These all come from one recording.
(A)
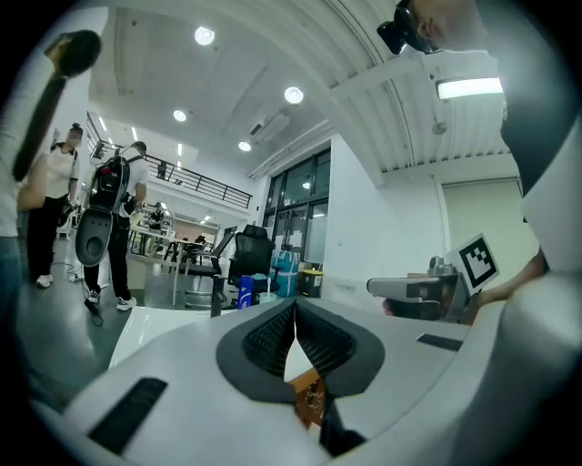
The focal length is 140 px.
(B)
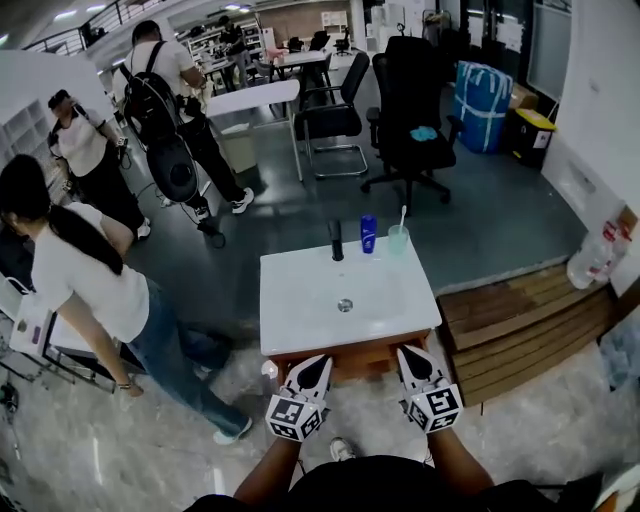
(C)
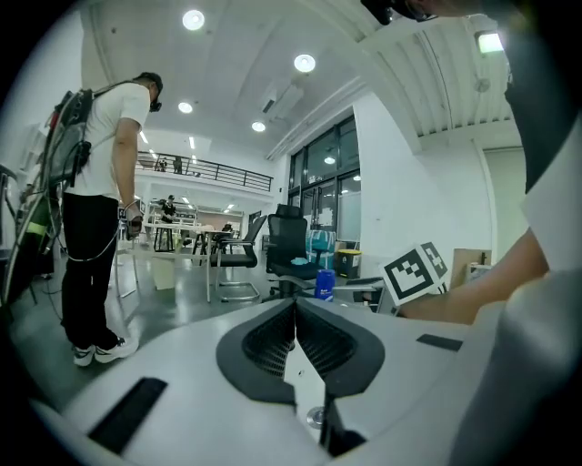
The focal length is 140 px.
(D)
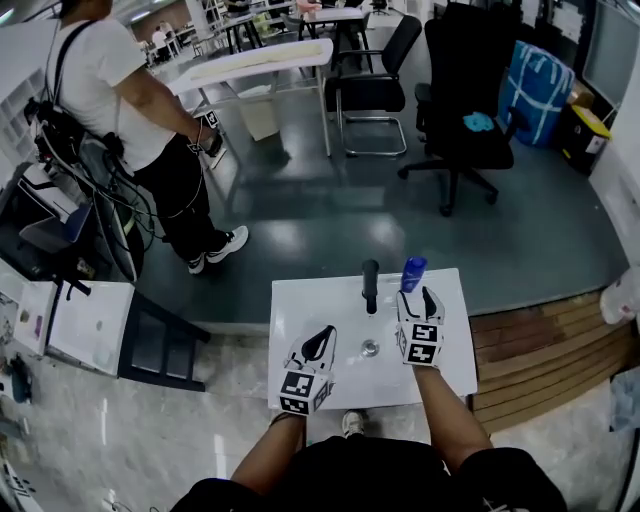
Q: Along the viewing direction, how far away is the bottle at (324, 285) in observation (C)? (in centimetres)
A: It's 34 centimetres away.
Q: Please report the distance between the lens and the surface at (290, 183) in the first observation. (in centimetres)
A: 517 centimetres or so.
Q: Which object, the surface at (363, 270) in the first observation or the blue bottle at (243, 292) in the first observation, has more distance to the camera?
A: the surface at (363, 270) in the first observation
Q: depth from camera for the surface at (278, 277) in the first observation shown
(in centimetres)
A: I'd say 254 centimetres.
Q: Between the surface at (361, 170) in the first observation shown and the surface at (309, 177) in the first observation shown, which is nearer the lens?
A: I'd say the surface at (361, 170) in the first observation shown.
